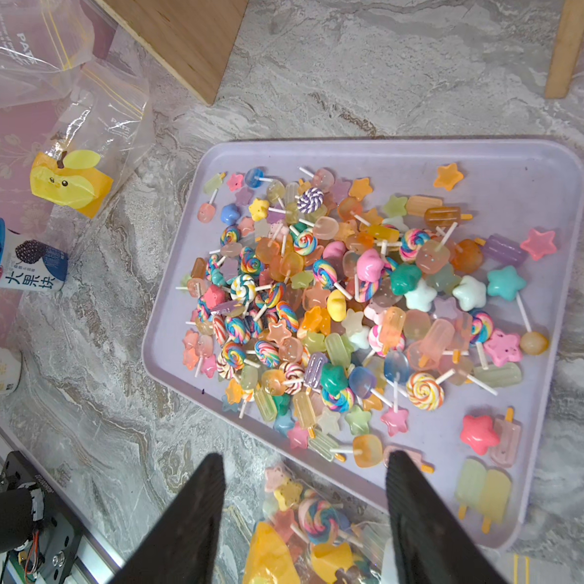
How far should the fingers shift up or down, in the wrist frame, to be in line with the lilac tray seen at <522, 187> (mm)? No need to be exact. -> 36 mm up
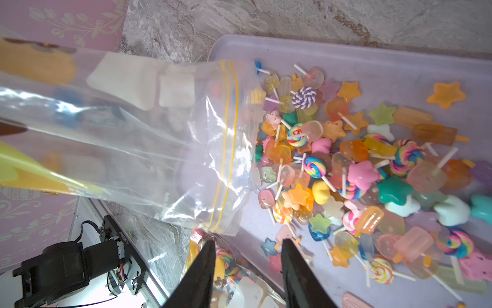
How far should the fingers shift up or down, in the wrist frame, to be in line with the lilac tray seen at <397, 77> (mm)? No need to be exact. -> 72 mm up
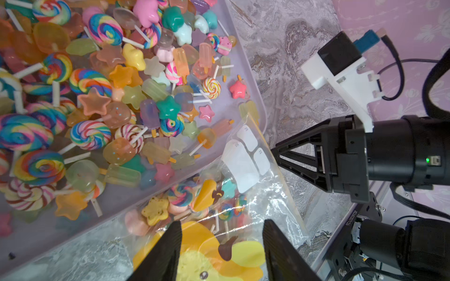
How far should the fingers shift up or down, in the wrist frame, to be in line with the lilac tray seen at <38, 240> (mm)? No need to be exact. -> 34 mm down
